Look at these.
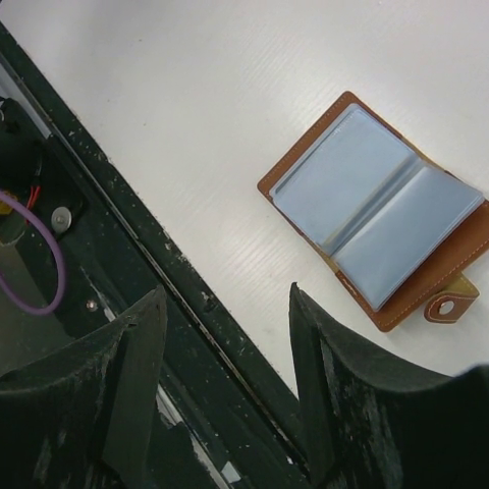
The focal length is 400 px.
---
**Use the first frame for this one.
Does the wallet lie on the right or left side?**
right

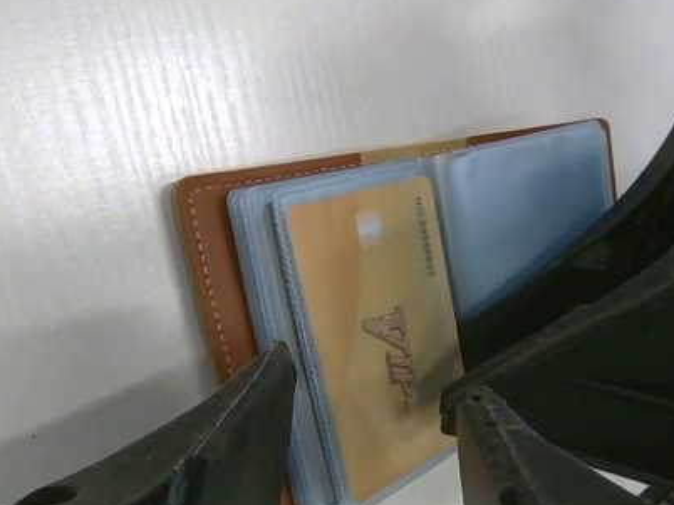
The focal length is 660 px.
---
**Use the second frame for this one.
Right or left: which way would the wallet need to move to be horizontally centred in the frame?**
right

